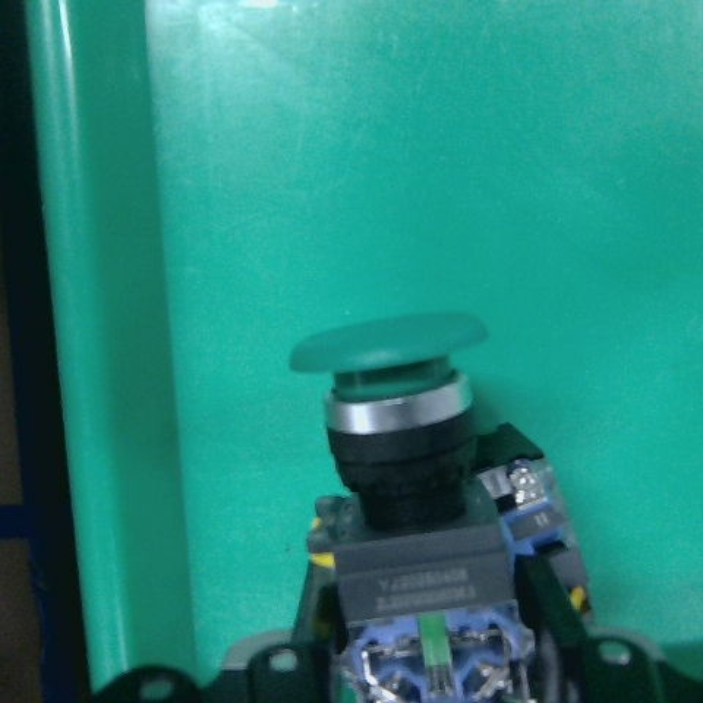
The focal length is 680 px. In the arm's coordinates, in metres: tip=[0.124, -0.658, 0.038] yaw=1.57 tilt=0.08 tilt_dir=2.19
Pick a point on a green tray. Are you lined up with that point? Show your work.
Green tray: at (601, 176)
Spot straight below the gripper: (427, 596)
Error right in the image ≈ 0.054 m
Error up in the image ≈ 0.102 m
Image right, in the arm's axes = (cos(yaw), sin(yaw)) = (cos(1.57), sin(1.57)) = (0.001, 1.000)
Image up, in the arm's axes = (-sin(yaw), cos(yaw)) = (-1.000, 0.001)
Move = error right * image right + error up * image up = 0.054 * (0.001, 1.000) + 0.102 * (-1.000, 0.001) = (-0.102, 0.054) m
Goal = tip + move = (0.124, -0.658) + (-0.102, 0.054) = (0.022, -0.604) m
Distance to move = sqrt((-0.102)^2 + 0.054^2) = 0.115 m
Lined up (within 0.02 m)? 0.115 >= 0.02, so no
